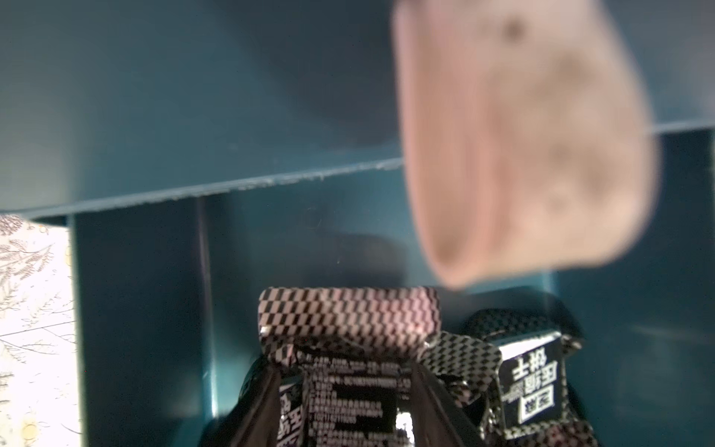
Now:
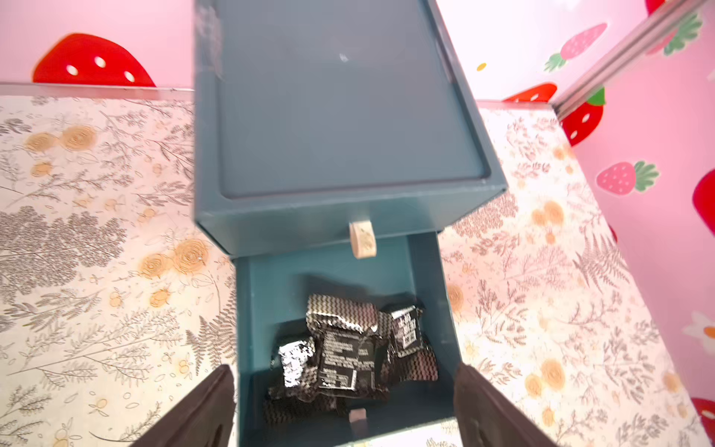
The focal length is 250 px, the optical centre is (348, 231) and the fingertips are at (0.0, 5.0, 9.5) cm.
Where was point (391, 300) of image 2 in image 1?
[487, 303]
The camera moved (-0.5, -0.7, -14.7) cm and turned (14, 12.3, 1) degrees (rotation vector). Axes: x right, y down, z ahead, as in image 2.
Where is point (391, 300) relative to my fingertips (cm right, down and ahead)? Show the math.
In image 1: (487, 303)
Lens distortion: small
Without the rotation = (487, 303) rotated by (-14, -12.3, -1) degrees = (435, 363)
Parallax in y = 363 − 300 = 63 px
Pixels from centre = 363 − 231 = 132 px
Depth = (focal length × move down − pixels from centre × move ahead) / parallax = (250 × (-0.7) − 132 × (-14.7)) / 63 = (-175 − (-1940.4)) / 63 = 1765.4 / 63 = 28.0 cm
Right of the camera ≈ 4.8 cm
Down from the camera ≈ 7.2 cm
From the fingertips = (right, down, depth) − fingertips = (4.8, 7.2, 28.0) − (0.0, 5.0, 9.5) = (4.8, 2.2, 18.5) cm
Between the fingers? no
